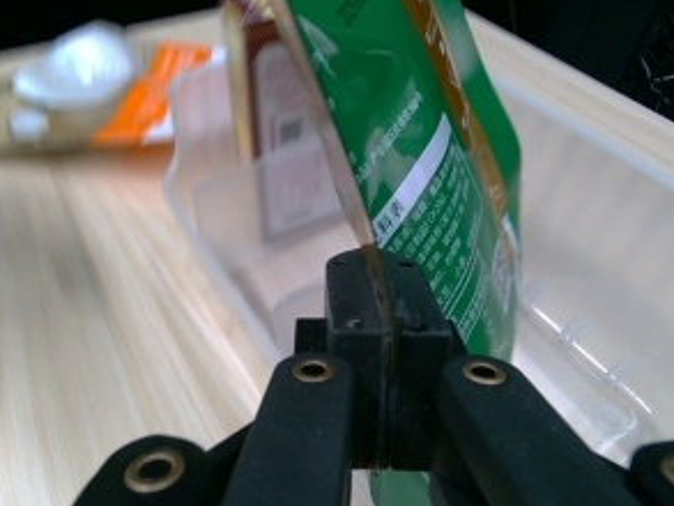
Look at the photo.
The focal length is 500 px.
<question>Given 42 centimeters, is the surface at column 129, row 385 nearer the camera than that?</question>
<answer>Yes</answer>
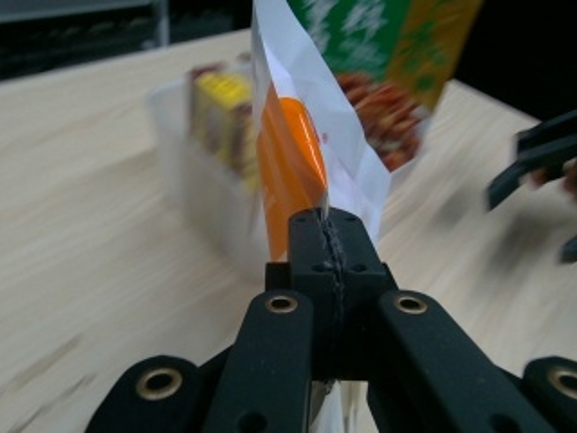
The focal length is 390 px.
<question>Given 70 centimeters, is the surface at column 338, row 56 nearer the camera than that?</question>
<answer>Yes</answer>
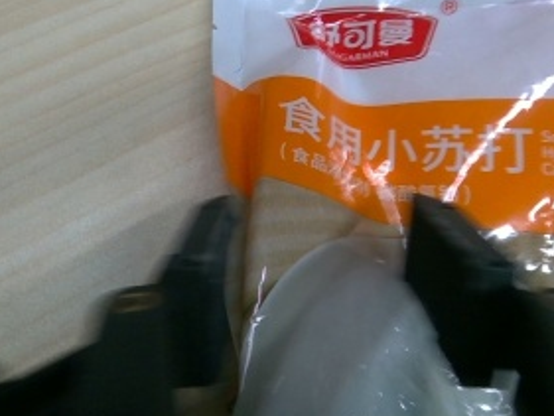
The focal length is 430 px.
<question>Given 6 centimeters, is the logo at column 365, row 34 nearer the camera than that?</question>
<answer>No</answer>
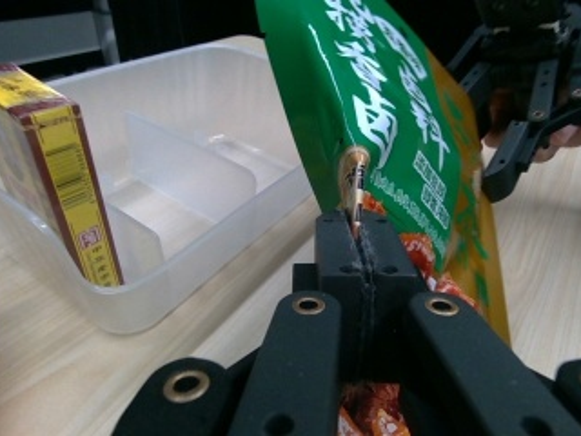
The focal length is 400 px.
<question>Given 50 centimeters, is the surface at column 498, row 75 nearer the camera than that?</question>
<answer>Yes</answer>
